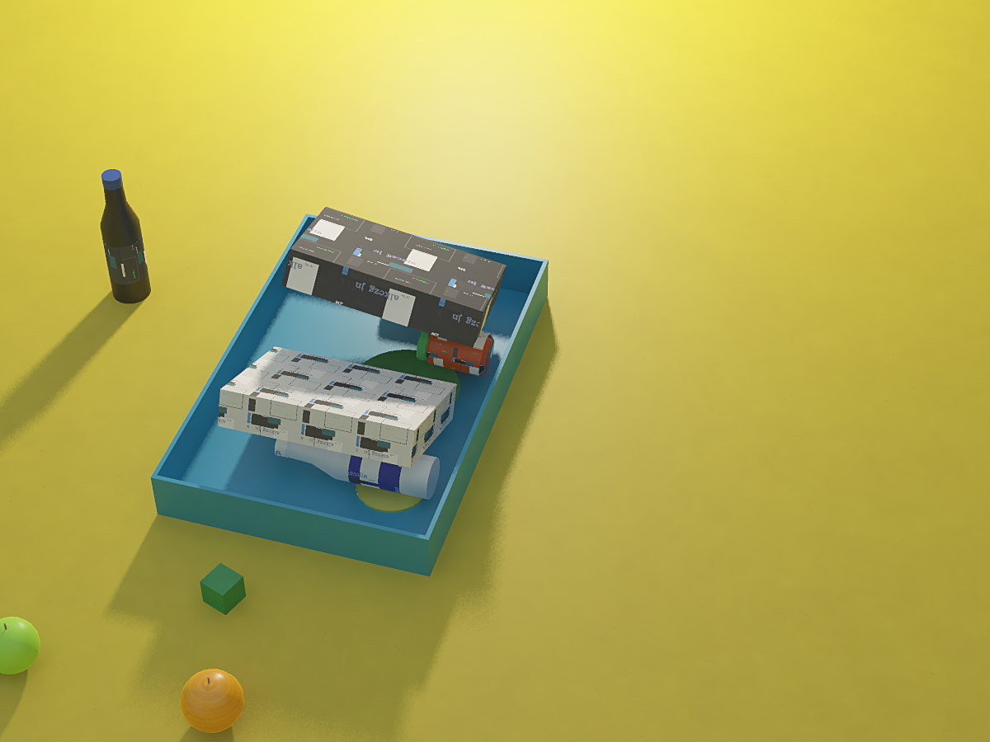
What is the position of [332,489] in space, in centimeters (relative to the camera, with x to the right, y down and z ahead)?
(-23.0, 16.7, 265.8)

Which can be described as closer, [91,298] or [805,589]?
[805,589]

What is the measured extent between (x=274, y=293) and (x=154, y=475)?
43.5cm

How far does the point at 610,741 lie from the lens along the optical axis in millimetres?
2350

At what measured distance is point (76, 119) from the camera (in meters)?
3.303

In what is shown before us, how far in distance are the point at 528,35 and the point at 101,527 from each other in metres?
1.362

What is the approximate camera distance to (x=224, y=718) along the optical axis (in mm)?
2322

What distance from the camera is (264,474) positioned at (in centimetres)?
267.9

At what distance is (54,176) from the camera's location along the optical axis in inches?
125.45

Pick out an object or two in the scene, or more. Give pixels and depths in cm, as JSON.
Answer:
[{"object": "bottle", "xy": [123, 243], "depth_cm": 286.6}, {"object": "jar", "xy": [457, 353], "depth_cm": 276.3}]

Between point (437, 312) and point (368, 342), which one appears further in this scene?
point (368, 342)

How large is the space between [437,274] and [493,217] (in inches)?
14.67

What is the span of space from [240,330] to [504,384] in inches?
15.77

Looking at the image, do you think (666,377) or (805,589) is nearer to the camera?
(805,589)

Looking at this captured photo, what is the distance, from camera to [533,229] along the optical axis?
10.109ft

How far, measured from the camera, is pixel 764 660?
2.441 metres

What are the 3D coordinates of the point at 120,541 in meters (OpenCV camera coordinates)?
(-0.515, 0.235, 2.591)

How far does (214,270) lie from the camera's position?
300.7 cm
